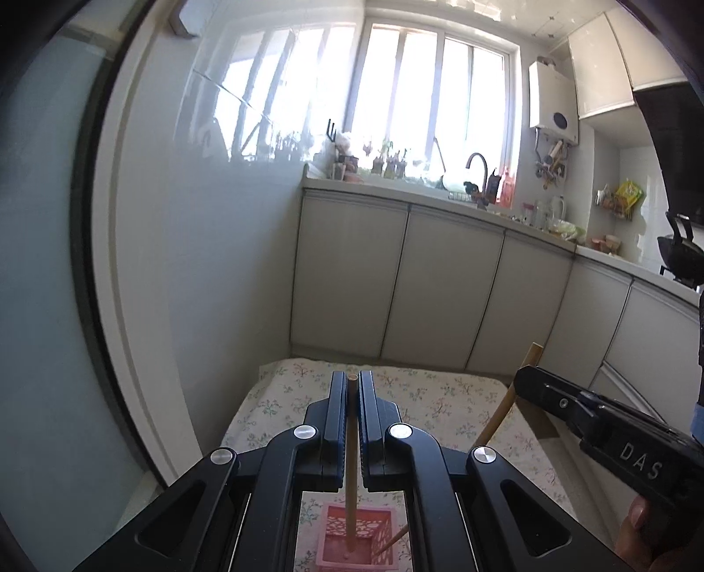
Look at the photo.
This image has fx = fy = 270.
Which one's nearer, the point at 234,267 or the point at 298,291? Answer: The point at 234,267 is closer to the camera.
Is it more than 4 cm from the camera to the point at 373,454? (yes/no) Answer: yes
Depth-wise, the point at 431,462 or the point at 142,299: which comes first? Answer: The point at 431,462 is nearer.
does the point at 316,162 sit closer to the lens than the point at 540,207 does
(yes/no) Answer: yes
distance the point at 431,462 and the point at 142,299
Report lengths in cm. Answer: The distance is about 21.3 cm.
